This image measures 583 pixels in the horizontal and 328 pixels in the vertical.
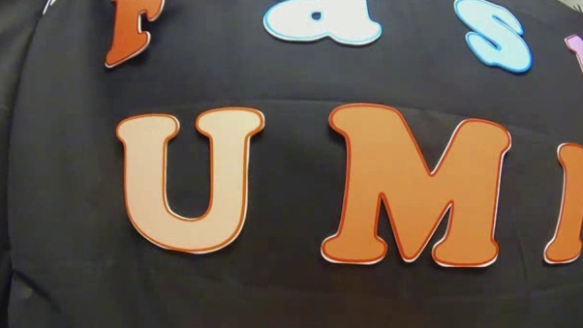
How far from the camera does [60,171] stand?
1.758 feet

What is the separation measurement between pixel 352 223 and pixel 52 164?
2.076ft

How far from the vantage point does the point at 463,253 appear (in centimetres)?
48.9

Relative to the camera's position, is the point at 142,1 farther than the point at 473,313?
Yes

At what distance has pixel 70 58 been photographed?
0.589m

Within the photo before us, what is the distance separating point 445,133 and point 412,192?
14.5 centimetres

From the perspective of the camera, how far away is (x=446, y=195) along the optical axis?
19.90 inches

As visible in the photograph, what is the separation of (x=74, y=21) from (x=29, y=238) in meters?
0.654

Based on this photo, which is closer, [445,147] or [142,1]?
[445,147]

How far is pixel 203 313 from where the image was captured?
0.517 metres

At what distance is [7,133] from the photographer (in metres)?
0.498

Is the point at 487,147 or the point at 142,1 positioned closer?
the point at 487,147

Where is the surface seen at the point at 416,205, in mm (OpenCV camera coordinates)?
(221, 73, 509)

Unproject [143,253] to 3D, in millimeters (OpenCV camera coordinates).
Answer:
(-296, 197, 546)

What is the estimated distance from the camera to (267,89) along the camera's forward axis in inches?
22.45

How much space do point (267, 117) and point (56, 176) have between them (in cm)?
47.2

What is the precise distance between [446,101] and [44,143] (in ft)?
2.759

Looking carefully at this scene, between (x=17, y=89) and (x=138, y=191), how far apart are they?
1.556 feet

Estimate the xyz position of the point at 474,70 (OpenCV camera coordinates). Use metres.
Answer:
(0.381, -0.238, 0.537)

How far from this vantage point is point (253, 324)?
50.6 centimetres

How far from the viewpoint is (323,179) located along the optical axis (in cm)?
53.4
